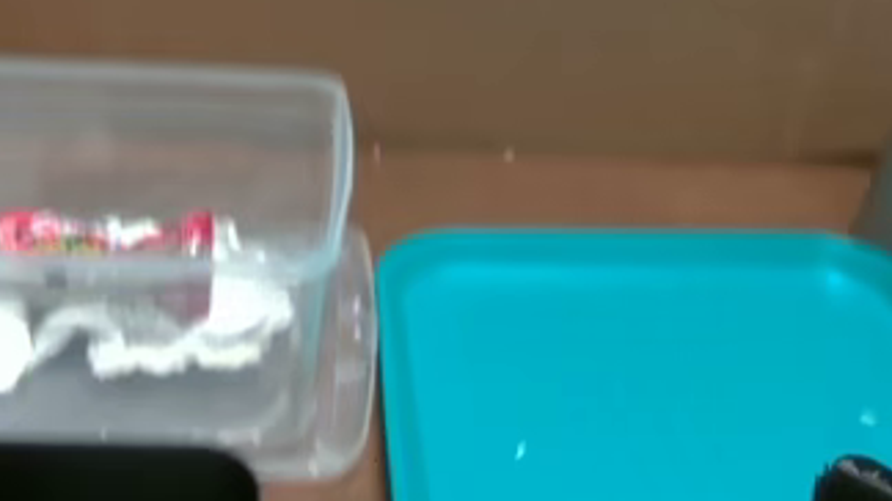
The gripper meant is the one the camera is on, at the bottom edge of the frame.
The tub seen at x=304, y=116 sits 37.6 centimeters from the gripper's fingertips.
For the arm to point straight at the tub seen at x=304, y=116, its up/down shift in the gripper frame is 10.4 centimeters down.
